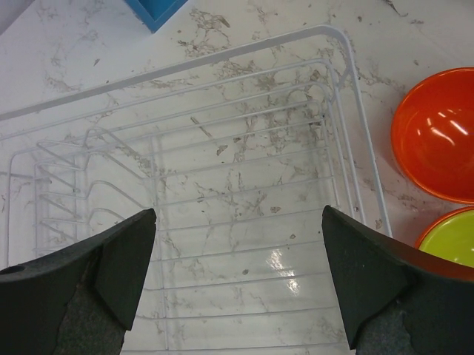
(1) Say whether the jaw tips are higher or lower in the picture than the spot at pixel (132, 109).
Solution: lower
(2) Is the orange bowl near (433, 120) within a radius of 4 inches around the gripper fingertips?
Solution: no
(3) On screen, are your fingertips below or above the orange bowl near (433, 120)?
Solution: below
